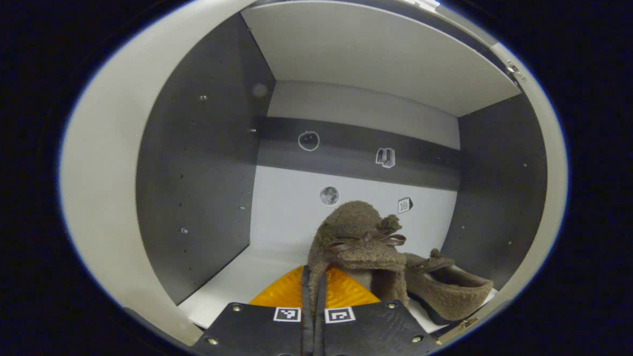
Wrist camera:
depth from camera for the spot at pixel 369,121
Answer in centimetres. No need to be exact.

31 cm.

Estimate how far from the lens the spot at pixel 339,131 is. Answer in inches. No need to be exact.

12 in.

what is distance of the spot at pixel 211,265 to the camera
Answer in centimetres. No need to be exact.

18 cm.

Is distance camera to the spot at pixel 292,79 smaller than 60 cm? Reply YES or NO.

YES.

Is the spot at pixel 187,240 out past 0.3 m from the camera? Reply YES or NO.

NO.

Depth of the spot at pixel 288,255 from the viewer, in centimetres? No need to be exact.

31 cm.

